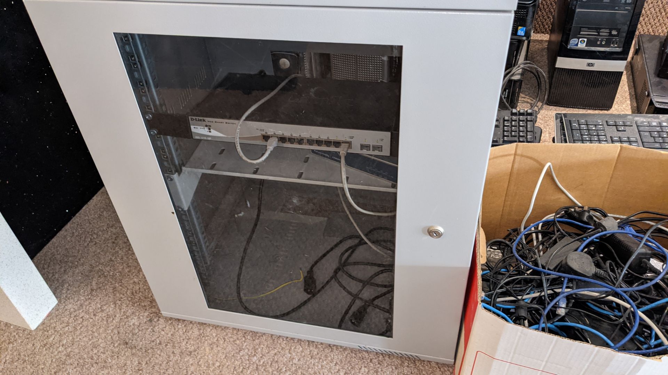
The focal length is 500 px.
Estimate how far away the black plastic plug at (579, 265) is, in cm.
69.6
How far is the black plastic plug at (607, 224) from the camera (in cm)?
76.8
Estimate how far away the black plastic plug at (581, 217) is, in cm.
80.6
